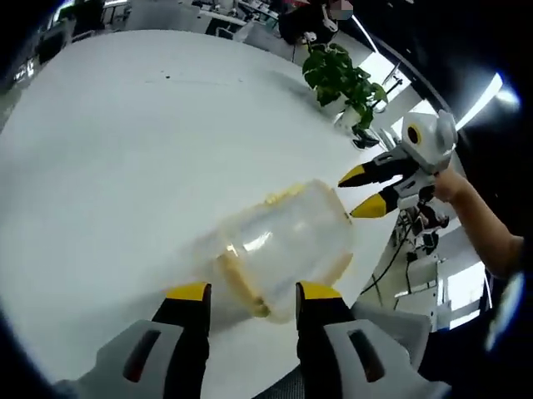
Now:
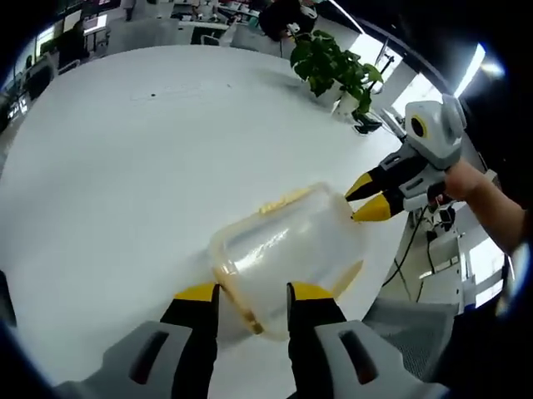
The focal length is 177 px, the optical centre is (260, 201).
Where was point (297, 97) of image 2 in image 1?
[303, 104]
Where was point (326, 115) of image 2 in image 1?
[328, 125]
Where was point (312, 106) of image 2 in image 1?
[316, 115]
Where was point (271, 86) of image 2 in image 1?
[280, 89]
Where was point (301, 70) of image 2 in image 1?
[310, 78]
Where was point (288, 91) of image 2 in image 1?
[295, 97]
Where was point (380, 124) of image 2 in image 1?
[377, 141]
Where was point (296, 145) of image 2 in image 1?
[298, 148]
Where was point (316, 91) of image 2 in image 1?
[321, 100]
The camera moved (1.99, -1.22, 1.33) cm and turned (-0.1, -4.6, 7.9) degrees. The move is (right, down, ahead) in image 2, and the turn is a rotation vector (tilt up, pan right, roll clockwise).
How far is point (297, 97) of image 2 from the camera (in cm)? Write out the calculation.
Match in image 1: (303, 104)
Lens distortion: too large to triangulate
Depth ~ 53.7 cm
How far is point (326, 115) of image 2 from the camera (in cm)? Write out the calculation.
Match in image 1: (328, 125)
Lens distortion: too large to triangulate
Depth ~ 55.1 cm
